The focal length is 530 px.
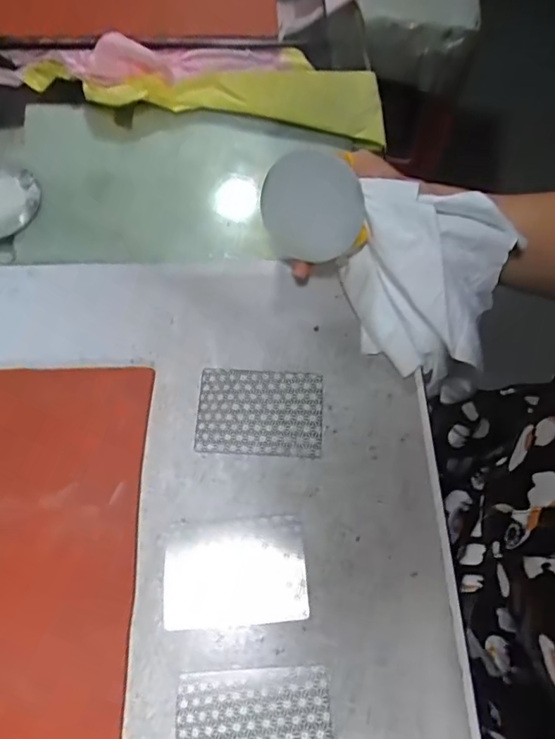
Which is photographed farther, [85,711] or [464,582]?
[464,582]

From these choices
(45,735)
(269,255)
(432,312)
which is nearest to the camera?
(45,735)

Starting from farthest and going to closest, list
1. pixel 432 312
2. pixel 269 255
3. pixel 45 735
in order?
1. pixel 269 255
2. pixel 432 312
3. pixel 45 735

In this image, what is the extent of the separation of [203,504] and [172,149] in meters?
0.328

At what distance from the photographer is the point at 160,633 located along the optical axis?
0.318m

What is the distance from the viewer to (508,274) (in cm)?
44.0

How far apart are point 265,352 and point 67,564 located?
192 millimetres

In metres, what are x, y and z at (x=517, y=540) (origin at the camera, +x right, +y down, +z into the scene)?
(0.116, 0.083, 0.255)

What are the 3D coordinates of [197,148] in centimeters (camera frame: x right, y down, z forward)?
(-7.5, -20.7, 49.5)

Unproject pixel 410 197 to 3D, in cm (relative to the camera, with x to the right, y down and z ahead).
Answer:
(9.1, -11.8, 36.2)

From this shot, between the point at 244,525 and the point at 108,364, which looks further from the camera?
the point at 108,364

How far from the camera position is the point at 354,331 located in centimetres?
40.0

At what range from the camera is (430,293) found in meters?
0.369

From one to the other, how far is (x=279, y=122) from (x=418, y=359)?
26.7 centimetres

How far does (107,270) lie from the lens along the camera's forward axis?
421 millimetres

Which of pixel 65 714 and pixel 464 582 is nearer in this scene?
pixel 65 714

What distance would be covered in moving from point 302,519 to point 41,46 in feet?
1.638

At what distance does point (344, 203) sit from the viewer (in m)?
0.368

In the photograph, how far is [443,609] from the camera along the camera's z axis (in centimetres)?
32.2

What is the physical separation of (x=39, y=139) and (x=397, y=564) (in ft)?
1.532

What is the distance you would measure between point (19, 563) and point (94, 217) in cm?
27.7

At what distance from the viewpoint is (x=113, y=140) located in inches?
19.12

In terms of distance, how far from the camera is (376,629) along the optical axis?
1.049 feet
